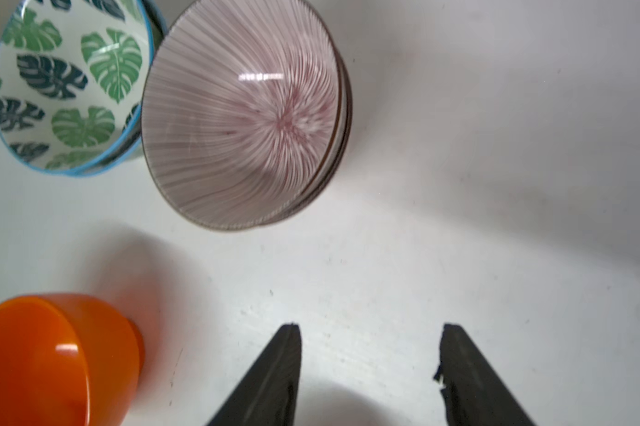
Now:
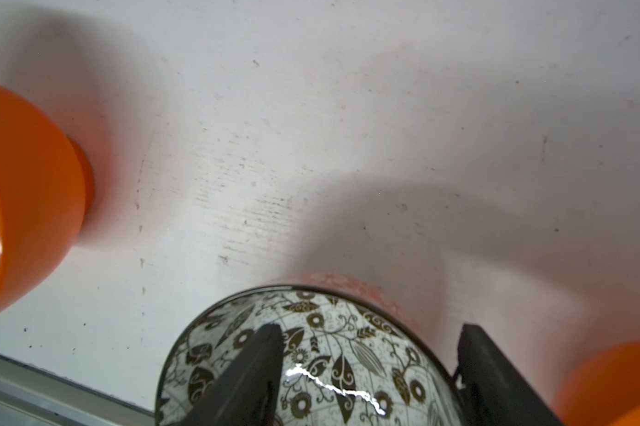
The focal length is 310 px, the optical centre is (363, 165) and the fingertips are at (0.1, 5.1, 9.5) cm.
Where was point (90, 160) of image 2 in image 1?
[145, 341]
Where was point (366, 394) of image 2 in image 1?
out of view
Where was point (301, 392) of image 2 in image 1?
out of view
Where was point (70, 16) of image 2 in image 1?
[151, 239]
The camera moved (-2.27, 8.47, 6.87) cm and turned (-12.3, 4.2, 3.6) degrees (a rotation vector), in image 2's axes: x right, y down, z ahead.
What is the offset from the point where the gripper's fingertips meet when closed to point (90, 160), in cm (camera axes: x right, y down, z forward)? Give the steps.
Match in image 1: (145, 341)
Lens distortion: small, but non-square pixels can throw off triangulation
Depth by eye ~ 17.0 cm
Right of the camera = (x - centre x) * depth / focal length = (90 - 363) * 17.0 / 310 = -15.0 cm
Down from the camera = (y - centre y) * depth / focal length = (160 - 165) * 17.0 / 310 = -0.3 cm
From the fingertips = (right, down, depth) - fingertips = (-15.0, -0.3, 17.0) - (0.1, 5.1, 9.5) = (-15.1, -5.4, 7.5) cm
Would closing now pinch that exact spot? no
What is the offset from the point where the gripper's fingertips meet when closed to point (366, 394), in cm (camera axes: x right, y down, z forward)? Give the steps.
Match in image 1: out of view, so can't triangulate
Depth by eye ~ 13.3 cm
Right of the camera ~ 0.1 cm
Down from the camera ~ 9.2 cm
From the fingertips = (right, down, depth) - fingertips = (0.1, 9.2, 13.3) - (0.1, 5.1, 9.5) = (0.0, 4.1, 3.8) cm
Would closing now pinch that exact spot? no
